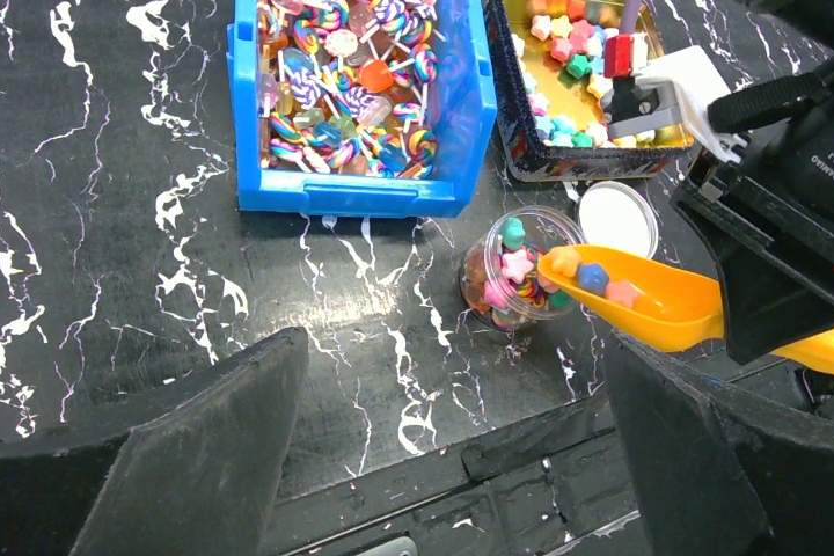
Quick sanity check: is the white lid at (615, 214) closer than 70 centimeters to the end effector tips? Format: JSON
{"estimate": true}
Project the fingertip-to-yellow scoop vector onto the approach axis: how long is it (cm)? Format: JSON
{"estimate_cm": 9.8}
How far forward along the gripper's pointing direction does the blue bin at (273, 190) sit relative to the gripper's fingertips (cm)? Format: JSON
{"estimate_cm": 15.8}
